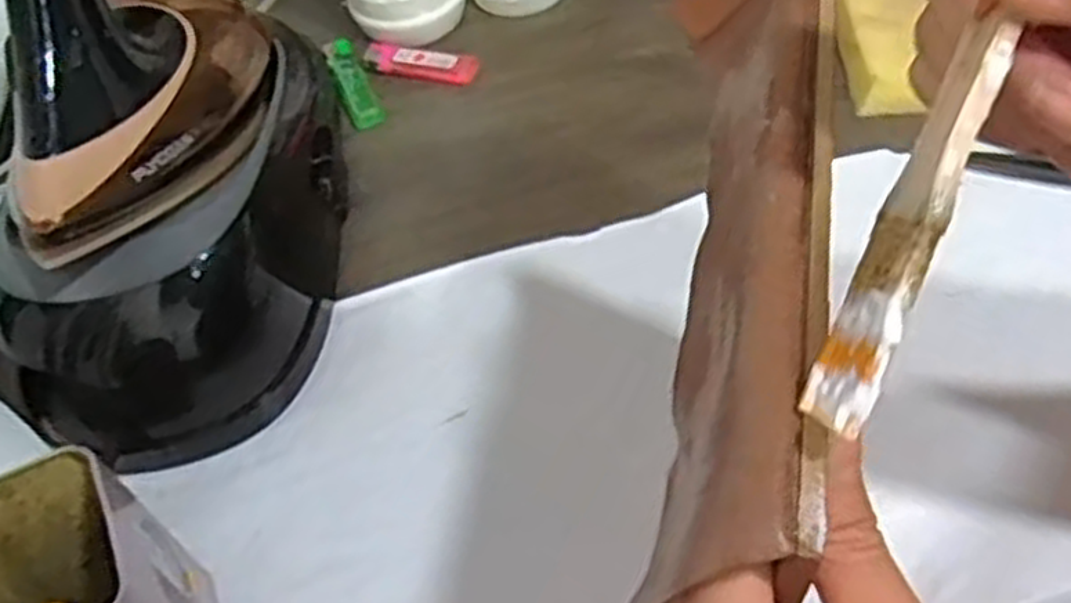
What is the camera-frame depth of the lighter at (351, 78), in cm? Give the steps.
Edges: (333, 39), (373, 128)
True span parallel to the image plane ≈ 6.4 cm
Apparent span = √((373 - 333)² + (128 - 39)²) = 98 px
Focal length ≈ 1010 px
Depth = focal length · true span / apparent span = 1010 · 6.4 / 98 = 66.0 cm
